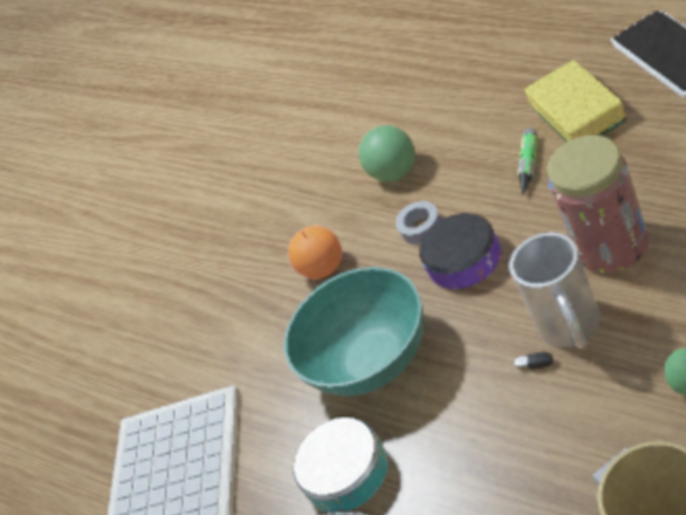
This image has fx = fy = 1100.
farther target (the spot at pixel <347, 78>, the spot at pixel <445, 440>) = the spot at pixel <347, 78>
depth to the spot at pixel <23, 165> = 5ft
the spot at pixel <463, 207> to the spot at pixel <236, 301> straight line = 1ft
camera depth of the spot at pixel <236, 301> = 4ft
